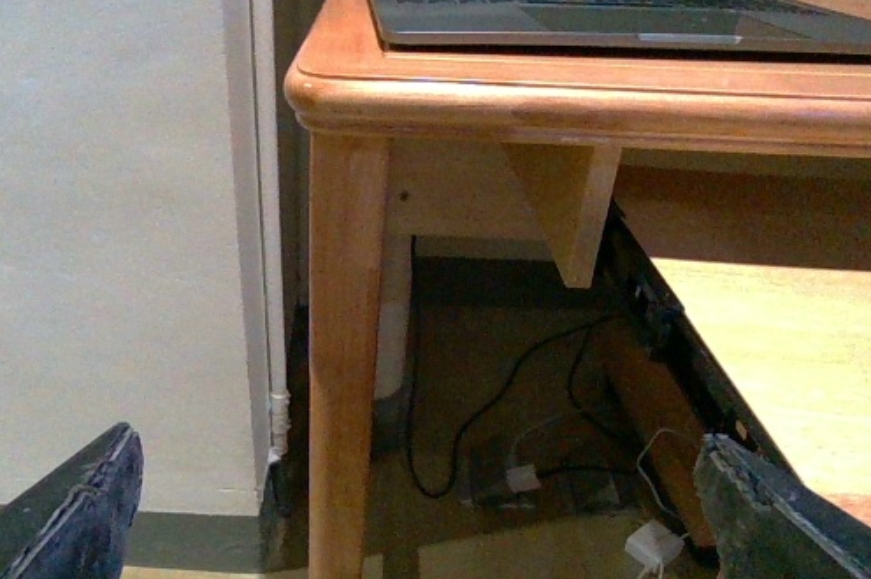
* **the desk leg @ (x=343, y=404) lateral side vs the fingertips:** left
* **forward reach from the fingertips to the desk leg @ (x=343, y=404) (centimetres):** 26
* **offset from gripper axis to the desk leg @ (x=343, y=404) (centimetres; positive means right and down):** -2, 19
